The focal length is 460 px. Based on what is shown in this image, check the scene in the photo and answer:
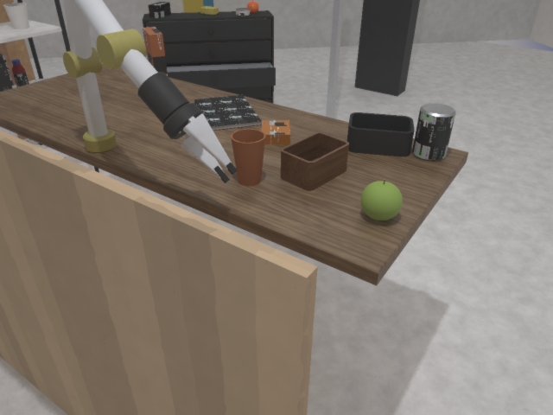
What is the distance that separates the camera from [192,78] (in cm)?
263.9

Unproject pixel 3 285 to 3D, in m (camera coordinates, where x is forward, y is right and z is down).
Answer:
(1.019, -0.609, 0.175)

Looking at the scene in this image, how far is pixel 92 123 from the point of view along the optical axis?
39.68 inches

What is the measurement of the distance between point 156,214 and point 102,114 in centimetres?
58.4

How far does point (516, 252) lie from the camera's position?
6.001ft

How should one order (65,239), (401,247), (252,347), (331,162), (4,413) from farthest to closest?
(4,413)
(331,162)
(401,247)
(65,239)
(252,347)

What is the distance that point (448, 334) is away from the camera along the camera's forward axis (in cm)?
147.1

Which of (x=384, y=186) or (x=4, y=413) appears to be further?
(x=4, y=413)

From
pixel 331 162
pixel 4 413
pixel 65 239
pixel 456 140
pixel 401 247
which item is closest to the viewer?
pixel 65 239

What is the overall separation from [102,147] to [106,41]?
1.212ft

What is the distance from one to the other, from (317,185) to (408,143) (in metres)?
0.26

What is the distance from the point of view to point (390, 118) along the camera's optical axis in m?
1.08

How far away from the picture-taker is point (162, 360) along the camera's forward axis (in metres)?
0.71

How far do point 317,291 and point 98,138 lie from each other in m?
0.94

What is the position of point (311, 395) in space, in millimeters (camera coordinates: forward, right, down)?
(1282, 98, 528)

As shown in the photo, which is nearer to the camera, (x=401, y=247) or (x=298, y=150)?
(x=401, y=247)

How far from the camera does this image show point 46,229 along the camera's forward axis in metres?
0.74

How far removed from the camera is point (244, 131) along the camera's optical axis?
0.91 metres

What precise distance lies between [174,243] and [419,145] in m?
0.67

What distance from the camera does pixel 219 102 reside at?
128.0 cm

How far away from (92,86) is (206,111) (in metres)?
0.32

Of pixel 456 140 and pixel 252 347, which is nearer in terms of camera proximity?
pixel 252 347

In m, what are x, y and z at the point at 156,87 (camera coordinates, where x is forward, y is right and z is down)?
(0.717, -0.188, -0.188)
